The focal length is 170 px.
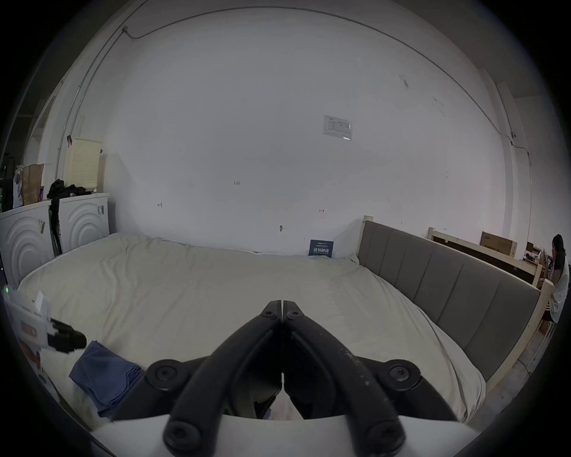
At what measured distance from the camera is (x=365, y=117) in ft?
3.452

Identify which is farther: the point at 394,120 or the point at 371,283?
the point at 394,120

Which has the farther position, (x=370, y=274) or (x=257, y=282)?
(x=370, y=274)

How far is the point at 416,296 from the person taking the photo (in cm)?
51.9

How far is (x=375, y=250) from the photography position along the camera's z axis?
0.916 metres

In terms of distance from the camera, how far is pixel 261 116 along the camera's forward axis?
1022 mm

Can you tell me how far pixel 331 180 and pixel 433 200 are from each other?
43.76 inches

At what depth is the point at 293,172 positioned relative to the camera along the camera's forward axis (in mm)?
1117

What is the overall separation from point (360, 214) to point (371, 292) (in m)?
0.681

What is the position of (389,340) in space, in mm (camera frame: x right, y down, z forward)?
(327, 352, 389)

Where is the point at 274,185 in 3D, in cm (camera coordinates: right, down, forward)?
(-7.7, -29.7, 112.5)

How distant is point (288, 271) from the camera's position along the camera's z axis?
0.884 meters

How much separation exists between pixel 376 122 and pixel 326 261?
1.177 m

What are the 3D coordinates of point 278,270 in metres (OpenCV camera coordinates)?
(-0.038, 0.220, 0.889)

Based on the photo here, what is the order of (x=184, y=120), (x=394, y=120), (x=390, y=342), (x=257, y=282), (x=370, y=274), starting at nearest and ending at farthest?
(x=390, y=342) < (x=257, y=282) < (x=370, y=274) < (x=184, y=120) < (x=394, y=120)

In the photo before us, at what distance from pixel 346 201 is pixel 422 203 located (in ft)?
2.669

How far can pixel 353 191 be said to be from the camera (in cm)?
116.5

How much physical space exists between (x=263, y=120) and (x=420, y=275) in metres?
1.296

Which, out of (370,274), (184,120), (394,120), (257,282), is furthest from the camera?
(394,120)

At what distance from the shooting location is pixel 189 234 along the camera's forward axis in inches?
45.12

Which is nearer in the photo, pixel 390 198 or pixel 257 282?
pixel 257 282

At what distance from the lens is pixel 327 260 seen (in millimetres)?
1123

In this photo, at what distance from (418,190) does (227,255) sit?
1.646 metres
